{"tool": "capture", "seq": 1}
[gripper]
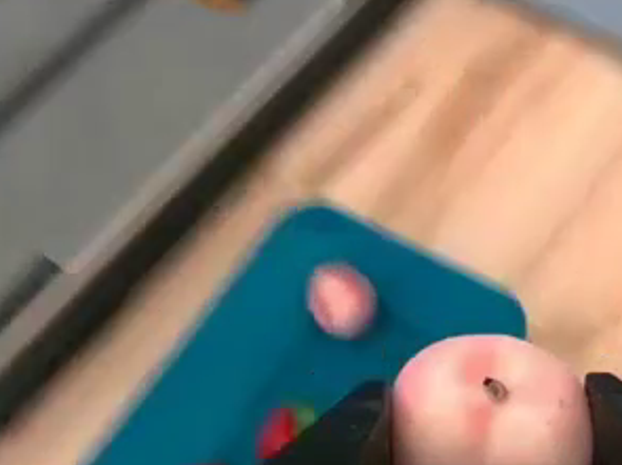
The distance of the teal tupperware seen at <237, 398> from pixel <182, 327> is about 6.3 cm.
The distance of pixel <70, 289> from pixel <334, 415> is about 32.2 cm.
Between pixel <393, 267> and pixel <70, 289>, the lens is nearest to pixel <393, 267>.
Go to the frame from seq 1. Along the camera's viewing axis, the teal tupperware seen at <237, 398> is 33.3 cm out.
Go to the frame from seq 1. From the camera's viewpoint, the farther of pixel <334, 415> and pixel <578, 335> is pixel <578, 335>.
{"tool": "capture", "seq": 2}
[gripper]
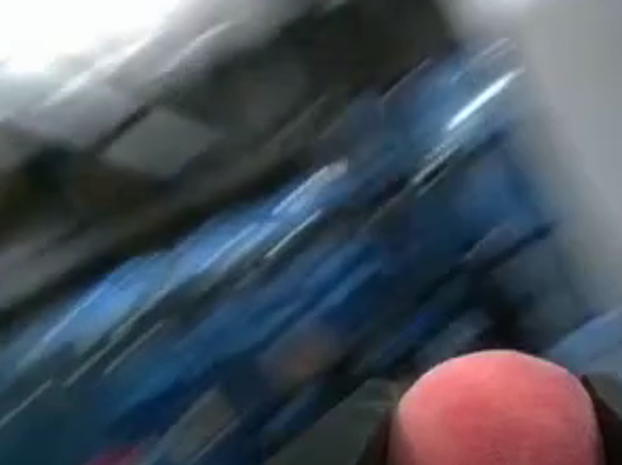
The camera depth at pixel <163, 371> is 328.5 cm.
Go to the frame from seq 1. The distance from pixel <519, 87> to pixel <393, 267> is 15.7 cm.
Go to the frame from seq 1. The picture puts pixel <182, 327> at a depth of 37.8 cm.
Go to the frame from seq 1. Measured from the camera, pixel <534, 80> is 39.4 cm away.
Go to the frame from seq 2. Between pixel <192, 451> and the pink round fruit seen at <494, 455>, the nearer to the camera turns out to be the pink round fruit seen at <494, 455>.
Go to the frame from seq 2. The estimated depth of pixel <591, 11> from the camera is 280.4 cm.
